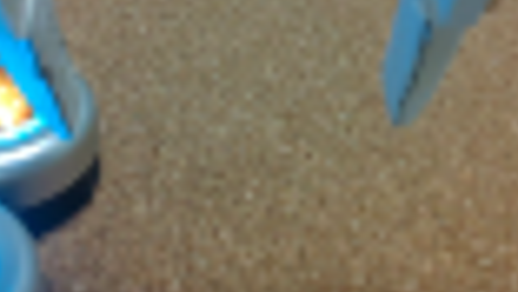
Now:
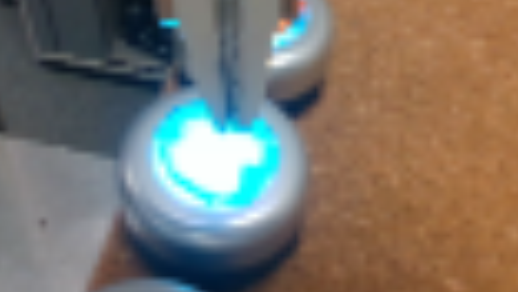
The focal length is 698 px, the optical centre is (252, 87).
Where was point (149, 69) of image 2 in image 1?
hidden
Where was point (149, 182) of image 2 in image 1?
out of view
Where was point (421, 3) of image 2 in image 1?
[215, 90]
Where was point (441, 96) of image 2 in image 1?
[234, 184]
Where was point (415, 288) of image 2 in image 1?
out of view
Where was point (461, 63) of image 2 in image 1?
[257, 146]
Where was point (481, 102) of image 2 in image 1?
[278, 186]
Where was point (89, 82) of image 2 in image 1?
out of view
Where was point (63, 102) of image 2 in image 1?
out of view
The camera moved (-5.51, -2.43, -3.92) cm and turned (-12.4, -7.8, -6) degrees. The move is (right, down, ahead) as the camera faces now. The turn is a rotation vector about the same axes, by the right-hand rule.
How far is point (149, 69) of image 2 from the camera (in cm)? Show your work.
Same point in image 1: hidden, so can't triangulate
Depth ≈ 175.4 cm
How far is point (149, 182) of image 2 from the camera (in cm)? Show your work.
Same point in image 1: out of view, so can't triangulate
Depth ≈ 23.5 cm
